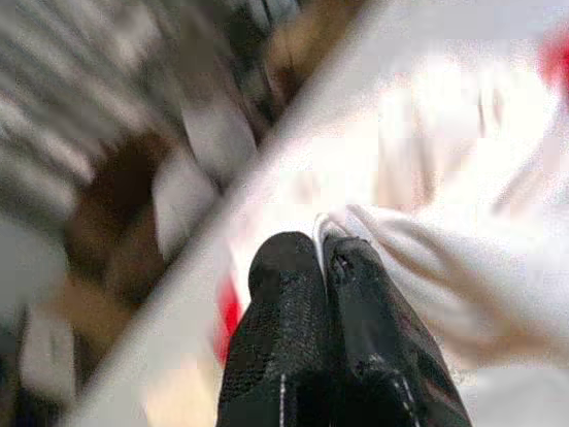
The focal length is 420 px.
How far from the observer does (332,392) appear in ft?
0.203

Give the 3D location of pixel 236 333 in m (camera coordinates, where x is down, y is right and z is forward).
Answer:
(0.020, -0.008, 0.068)

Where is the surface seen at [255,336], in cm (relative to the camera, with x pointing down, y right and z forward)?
(1.9, -0.5, 6.3)

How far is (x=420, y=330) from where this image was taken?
66mm

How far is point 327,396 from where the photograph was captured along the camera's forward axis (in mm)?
61

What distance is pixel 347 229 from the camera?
0.102 metres

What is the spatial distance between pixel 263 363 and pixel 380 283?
25 mm

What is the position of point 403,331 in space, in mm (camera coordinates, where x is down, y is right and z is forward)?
(18, 18, 63)

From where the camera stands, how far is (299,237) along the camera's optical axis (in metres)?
0.090

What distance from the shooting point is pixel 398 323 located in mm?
64

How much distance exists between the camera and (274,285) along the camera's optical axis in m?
0.071

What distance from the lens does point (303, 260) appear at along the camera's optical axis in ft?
0.259

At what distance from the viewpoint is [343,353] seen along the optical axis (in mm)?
62

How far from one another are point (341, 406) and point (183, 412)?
275 mm
